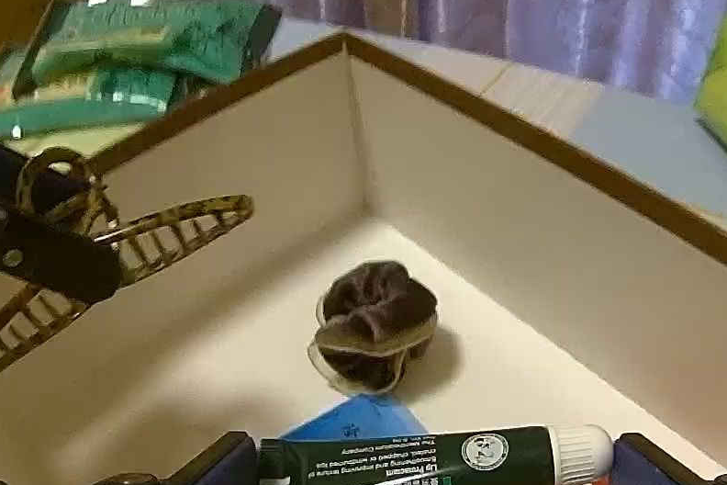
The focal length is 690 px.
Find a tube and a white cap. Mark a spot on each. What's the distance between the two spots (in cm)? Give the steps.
Tube: at (306, 479), depth ≈ 12.9 cm
White cap: at (581, 449), depth ≈ 13.1 cm
Difference in the image plane ≈ 5.4 cm
Depth difference = 13.1 - 12.9 = 0.2 cm
Distance = √(difference in the image plane² + depth difference²) = √(5.4² + 0.2²) = 5.4 cm
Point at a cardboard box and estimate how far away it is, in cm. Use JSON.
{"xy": [591, 300], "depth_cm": 28.7}
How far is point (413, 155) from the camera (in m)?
0.328
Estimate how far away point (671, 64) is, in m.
1.265
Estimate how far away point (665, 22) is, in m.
1.211
